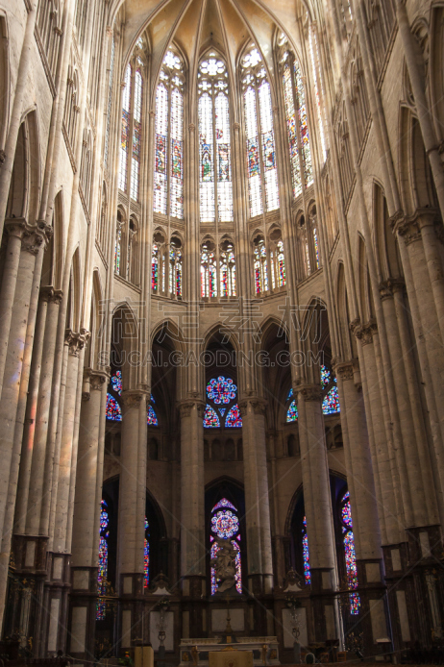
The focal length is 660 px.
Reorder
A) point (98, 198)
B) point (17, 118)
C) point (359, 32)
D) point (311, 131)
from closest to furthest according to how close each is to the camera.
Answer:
point (17, 118), point (359, 32), point (98, 198), point (311, 131)

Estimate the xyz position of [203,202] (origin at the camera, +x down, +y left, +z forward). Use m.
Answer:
(-6.64, 0.95, 33.15)

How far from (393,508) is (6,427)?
37.8 ft

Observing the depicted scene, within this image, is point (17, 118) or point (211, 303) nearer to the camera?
point (17, 118)

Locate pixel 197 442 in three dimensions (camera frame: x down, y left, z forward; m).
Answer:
(4.69, 1.06, 28.15)

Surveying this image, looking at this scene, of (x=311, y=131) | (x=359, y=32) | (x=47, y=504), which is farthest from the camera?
(x=311, y=131)

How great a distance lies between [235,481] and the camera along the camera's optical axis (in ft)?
112

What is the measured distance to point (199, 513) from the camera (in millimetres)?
26930

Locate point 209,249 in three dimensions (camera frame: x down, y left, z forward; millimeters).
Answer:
(-4154, 596, 32376)

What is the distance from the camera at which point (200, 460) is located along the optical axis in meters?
27.9

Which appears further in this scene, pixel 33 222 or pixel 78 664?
pixel 78 664

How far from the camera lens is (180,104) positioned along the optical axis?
35.0 metres

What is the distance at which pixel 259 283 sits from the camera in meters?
31.4

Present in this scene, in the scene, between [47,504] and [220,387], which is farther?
[220,387]

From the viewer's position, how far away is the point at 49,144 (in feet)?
56.2

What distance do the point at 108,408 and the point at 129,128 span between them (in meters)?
14.0

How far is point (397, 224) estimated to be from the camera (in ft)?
52.6

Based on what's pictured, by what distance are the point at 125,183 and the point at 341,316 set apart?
39.2ft

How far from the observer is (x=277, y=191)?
3210 cm

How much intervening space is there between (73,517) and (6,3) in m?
15.5

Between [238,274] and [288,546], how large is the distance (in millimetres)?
13522

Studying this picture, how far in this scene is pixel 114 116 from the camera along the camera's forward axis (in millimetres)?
29446

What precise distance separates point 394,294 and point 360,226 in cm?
382
